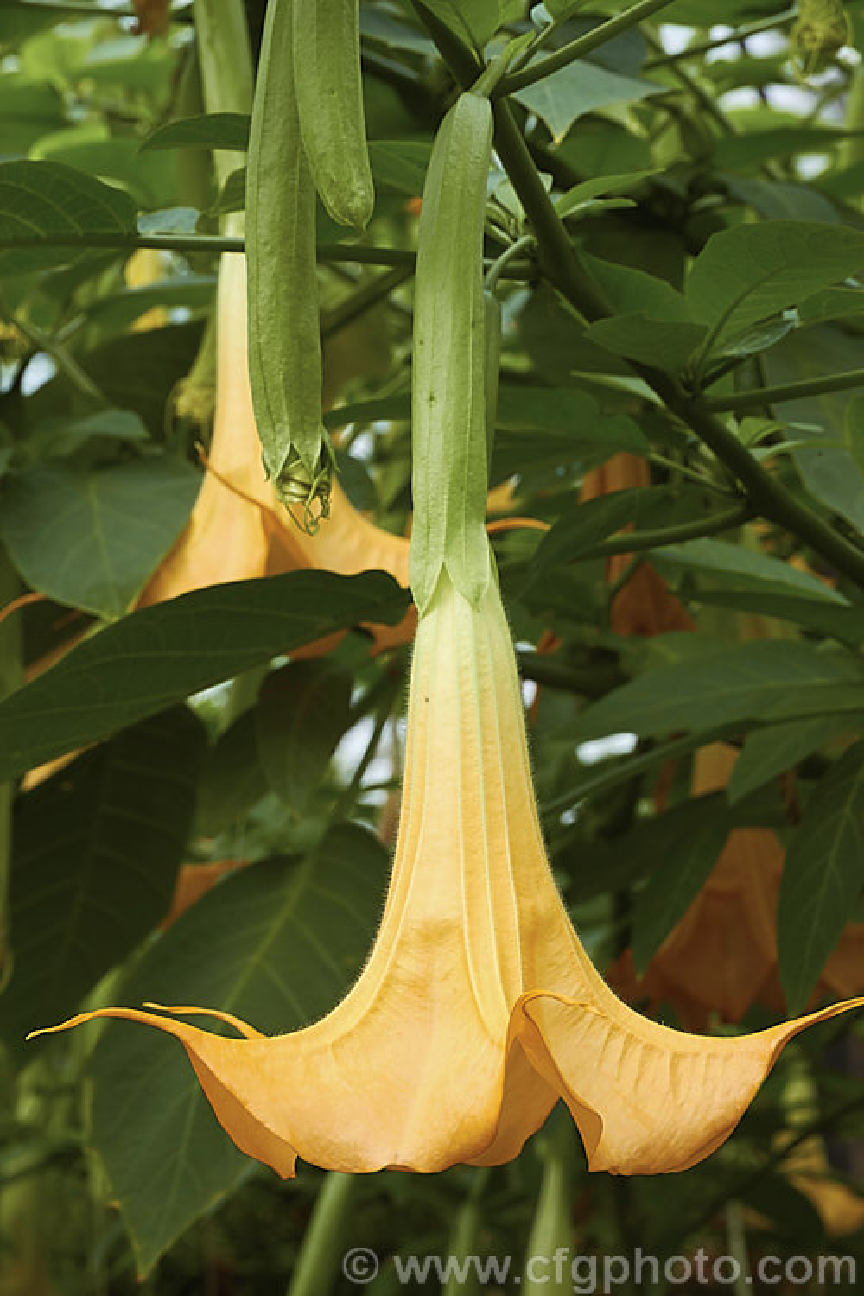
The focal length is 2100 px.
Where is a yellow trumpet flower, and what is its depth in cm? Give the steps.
Pixel: (253, 501)
Edge pixels: (222, 260), (381, 647)
Size in the image = sqrt((381 - 222)^2 + (647 - 260)^2) = 418 px
Real size: about 11.3 cm
Depth = focal length * real size / size in the image = 2100 * 11.3 / 418 = 56.8 cm
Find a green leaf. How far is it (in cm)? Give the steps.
Pixel: (241, 973)
Edge pixels: (116, 1198), (341, 828)
Size in the image = sqrt((341 - 116)^2 + (1198 - 828)^2) = 433 px
Real size: about 13.0 cm
Depth = focal length * real size / size in the image = 2100 * 13.0 / 433 = 63.0 cm
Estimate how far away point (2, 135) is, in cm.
83.9
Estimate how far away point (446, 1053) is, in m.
0.398
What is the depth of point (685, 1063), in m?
0.393
